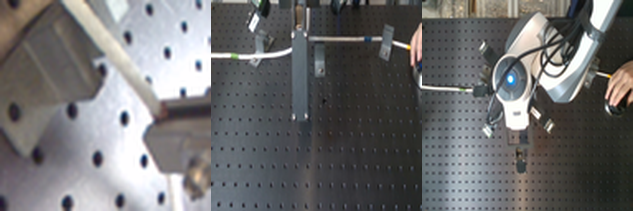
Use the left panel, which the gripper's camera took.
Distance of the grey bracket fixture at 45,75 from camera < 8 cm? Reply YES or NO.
NO.
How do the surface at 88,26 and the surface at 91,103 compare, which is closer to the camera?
The surface at 88,26.
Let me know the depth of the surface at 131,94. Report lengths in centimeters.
18.5 cm.
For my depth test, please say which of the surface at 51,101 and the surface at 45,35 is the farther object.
The surface at 51,101.
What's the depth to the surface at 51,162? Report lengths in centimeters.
15.3 cm.
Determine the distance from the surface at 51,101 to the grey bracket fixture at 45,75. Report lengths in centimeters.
0.9 cm.
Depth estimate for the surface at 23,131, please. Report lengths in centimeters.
14.0 cm.
